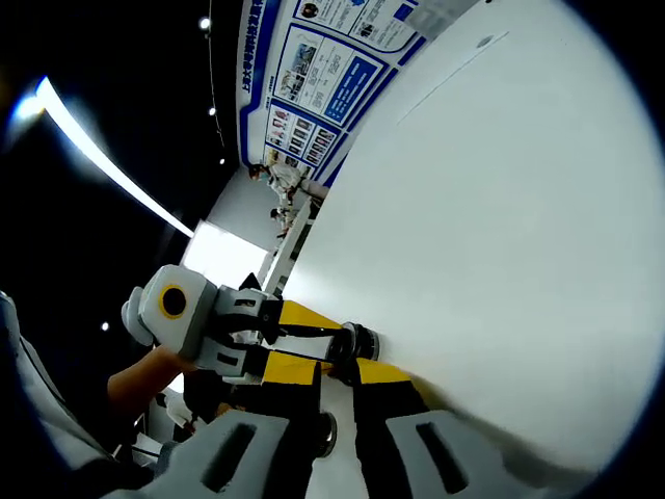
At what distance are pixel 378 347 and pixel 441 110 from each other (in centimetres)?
26.2

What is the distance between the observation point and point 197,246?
366.7cm

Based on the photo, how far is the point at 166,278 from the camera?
14.4 centimetres

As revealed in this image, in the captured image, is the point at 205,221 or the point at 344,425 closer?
the point at 344,425

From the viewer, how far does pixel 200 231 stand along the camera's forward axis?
12.164ft

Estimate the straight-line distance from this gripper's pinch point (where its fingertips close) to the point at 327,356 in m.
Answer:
0.020

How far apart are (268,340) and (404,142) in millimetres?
449

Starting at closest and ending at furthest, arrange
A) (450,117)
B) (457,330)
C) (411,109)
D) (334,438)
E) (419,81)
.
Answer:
(457,330) → (334,438) → (450,117) → (411,109) → (419,81)

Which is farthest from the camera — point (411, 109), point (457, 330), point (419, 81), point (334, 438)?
point (419, 81)

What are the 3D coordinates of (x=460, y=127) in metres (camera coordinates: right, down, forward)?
(0.110, -0.116, 0.147)

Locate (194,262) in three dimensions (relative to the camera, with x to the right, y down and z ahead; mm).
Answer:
(-2738, 94, 3605)

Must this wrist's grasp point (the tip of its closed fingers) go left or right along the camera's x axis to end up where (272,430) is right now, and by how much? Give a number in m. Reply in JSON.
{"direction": "left", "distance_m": 0.023}

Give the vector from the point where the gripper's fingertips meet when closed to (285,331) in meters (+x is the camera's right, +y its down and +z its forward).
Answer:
(-0.043, -0.006, 0.033)

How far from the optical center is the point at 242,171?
4.108m

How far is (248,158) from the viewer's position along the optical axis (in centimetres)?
370.6

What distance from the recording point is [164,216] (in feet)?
7.501

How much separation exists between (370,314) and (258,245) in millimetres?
4183

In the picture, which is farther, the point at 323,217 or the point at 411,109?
the point at 323,217

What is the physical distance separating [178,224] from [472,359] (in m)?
3.793

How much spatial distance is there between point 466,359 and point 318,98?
272.4cm

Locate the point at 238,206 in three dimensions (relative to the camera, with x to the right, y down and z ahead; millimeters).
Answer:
(-1968, -1028, 4007)

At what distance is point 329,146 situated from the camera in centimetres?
280.7

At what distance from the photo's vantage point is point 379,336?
0.450 feet

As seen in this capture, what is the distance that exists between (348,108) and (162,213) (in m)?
2.686

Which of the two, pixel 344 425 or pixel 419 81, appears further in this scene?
pixel 419 81

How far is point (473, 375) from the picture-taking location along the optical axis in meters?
0.065

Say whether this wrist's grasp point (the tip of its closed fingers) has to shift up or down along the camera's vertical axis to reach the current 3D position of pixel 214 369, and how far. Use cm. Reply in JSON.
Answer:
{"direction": "down", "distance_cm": 3.1}
